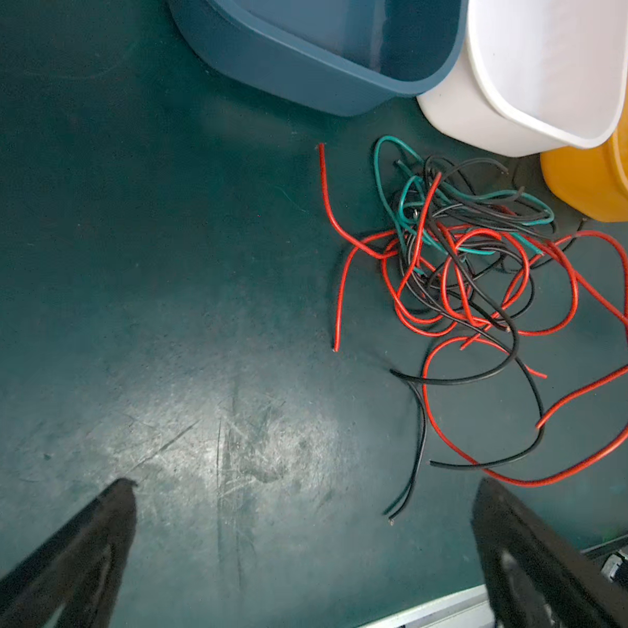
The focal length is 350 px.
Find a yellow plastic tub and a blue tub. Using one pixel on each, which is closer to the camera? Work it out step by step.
Yellow plastic tub: at (592, 184), depth ≈ 30.1 cm
Blue tub: at (264, 48), depth ≈ 15.9 cm
Compare the depths: 15.9 < 30.1
Closer to the camera: blue tub
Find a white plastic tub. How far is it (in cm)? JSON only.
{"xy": [529, 94], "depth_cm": 31.3}
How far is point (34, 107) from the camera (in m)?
0.17
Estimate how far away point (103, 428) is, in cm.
18.8
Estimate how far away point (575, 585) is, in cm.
6.4
